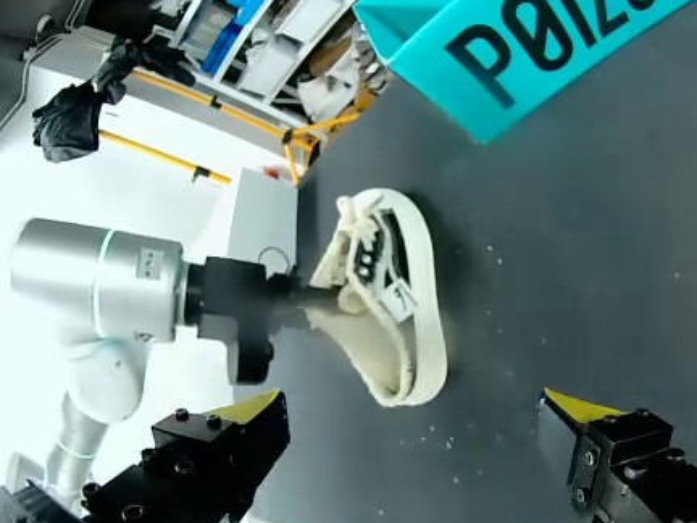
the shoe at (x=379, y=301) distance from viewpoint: 12.8 in
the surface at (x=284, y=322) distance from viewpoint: 13.2 in
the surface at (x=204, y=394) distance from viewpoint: 56.4 in
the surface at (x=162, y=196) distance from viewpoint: 70.1 in
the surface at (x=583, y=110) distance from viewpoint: 9.9 in
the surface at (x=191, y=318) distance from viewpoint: 11.2 in
